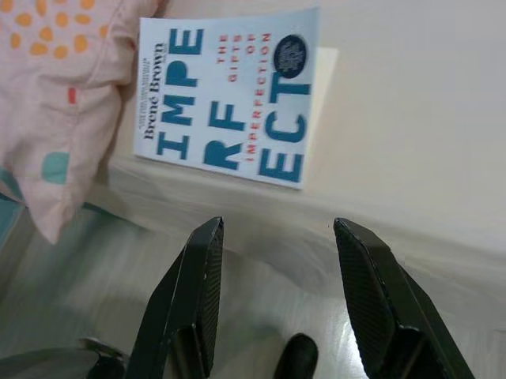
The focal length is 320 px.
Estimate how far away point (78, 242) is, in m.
0.88
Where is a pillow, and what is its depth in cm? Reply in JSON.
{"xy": [67, 55], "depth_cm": 32.0}
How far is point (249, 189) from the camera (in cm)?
31.8
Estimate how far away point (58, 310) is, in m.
0.83
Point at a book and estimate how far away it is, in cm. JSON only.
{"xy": [225, 83], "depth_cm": 32.2}
